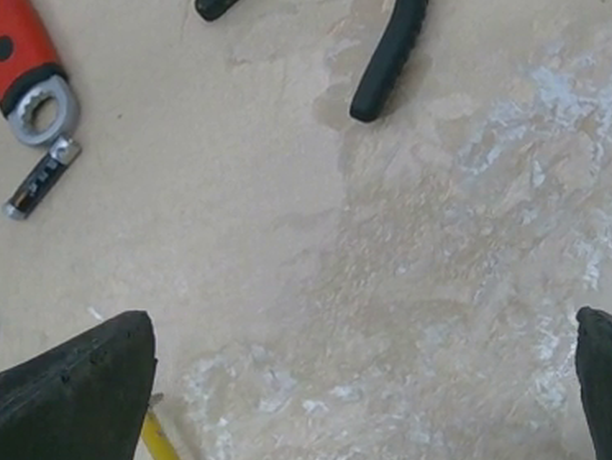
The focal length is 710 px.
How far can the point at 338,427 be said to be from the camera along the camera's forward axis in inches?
9.66

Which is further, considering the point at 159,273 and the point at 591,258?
the point at 159,273

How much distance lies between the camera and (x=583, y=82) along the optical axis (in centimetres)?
23.4

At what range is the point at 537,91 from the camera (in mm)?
240

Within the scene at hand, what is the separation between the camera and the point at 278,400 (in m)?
0.257

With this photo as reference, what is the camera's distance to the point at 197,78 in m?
0.304

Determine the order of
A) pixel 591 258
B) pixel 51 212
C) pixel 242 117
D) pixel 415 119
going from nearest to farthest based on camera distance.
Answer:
pixel 591 258 → pixel 415 119 → pixel 242 117 → pixel 51 212

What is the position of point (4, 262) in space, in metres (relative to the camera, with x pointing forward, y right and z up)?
(0.327, -0.132, -0.014)

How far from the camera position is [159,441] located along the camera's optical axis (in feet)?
0.864

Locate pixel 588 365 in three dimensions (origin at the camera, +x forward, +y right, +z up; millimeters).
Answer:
(134, 55, -26)

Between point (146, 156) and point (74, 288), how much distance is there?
0.062 meters

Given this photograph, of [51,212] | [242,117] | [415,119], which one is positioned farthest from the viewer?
[51,212]

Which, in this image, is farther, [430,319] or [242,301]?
[242,301]

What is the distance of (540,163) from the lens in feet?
0.768

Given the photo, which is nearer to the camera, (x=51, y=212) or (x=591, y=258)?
(x=591, y=258)

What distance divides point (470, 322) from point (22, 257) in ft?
0.654

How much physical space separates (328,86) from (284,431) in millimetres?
129

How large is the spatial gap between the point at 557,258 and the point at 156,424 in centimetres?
15.5

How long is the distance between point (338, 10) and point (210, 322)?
0.132m

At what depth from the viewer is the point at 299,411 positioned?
0.252 m

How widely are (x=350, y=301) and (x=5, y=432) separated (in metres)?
0.169

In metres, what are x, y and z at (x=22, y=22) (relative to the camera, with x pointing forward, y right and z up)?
(0.338, -0.130, 0.096)

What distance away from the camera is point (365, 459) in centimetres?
23.9
